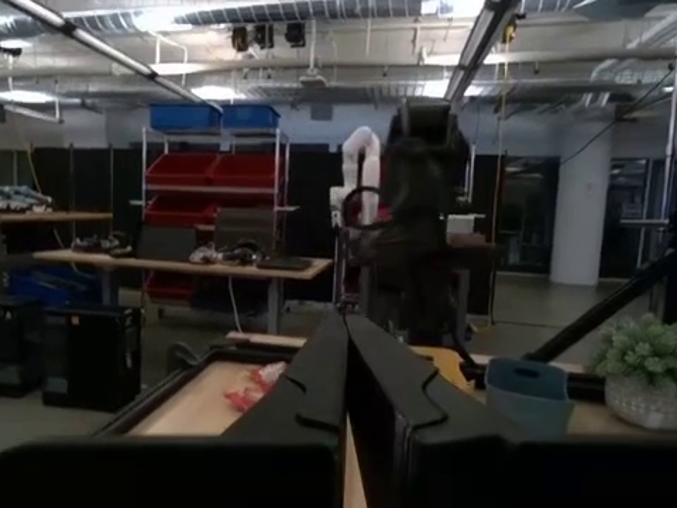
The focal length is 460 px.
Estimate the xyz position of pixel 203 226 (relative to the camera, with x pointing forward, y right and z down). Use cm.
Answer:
(339.9, -102.9, -20.9)

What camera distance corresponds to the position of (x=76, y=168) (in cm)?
395.5

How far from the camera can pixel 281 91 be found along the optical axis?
14.199 ft

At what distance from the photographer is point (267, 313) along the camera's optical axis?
9.604ft

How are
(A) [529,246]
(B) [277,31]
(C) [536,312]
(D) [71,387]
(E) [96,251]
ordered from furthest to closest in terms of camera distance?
(A) [529,246] → (C) [536,312] → (B) [277,31] → (E) [96,251] → (D) [71,387]

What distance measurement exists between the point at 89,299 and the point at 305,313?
1.61m

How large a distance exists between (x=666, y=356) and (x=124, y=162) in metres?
4.13

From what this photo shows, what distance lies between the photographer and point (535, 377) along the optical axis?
69.9 centimetres

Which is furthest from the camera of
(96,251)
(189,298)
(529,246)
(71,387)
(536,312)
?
(529,246)

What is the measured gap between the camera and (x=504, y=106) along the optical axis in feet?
15.06

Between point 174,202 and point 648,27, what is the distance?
3.93 metres

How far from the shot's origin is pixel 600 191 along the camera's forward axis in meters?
4.59

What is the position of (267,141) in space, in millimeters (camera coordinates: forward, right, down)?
(3651, -581, -903)

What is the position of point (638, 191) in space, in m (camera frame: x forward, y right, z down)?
(4.565, 2.815, -0.592)

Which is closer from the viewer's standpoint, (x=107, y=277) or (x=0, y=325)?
(x=0, y=325)

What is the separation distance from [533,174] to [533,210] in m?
0.36

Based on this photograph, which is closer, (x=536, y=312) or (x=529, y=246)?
(x=536, y=312)

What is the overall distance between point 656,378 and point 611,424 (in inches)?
3.37

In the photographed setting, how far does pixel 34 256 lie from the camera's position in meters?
2.80

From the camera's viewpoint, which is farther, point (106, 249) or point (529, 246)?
point (529, 246)

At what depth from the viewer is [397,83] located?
4312mm

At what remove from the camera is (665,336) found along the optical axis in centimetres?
62.9

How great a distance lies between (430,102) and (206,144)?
3.35m
